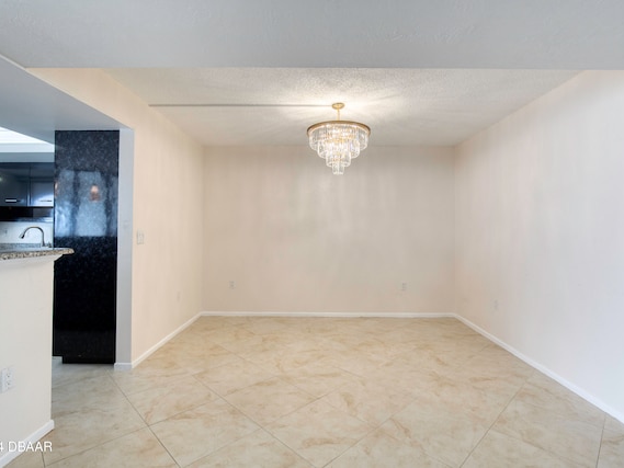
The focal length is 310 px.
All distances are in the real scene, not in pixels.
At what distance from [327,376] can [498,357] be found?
5.93 ft

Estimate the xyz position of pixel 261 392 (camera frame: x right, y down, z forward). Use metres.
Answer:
(-0.40, 1.26, 2.45)

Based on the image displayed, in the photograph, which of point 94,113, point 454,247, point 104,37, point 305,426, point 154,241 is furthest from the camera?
point 454,247

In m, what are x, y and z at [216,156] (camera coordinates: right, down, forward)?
(-1.45, -1.18, 4.71)

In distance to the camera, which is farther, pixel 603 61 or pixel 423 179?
pixel 423 179

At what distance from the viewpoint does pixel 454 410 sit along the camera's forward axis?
2190 mm

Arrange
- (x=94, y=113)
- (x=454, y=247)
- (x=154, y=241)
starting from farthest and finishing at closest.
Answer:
(x=454, y=247)
(x=154, y=241)
(x=94, y=113)

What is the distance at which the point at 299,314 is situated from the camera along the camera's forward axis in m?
4.68

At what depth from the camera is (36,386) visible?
1867mm

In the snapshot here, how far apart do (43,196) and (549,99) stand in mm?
6266

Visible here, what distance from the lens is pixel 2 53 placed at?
167 centimetres

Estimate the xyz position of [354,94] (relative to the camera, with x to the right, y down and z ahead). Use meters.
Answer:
(0.39, -1.26, 2.80)

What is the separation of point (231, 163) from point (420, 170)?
9.39 feet

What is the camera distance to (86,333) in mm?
2936

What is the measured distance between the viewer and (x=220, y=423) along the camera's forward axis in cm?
204

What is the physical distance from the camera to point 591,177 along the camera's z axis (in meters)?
2.33

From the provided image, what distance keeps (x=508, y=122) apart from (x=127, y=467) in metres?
4.31

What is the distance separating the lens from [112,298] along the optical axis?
292 cm

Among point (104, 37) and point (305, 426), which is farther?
point (305, 426)

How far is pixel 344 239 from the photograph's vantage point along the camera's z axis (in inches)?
184

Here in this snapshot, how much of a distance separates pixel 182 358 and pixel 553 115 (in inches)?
163

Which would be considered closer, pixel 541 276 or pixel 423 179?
pixel 541 276

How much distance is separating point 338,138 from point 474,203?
7.43ft
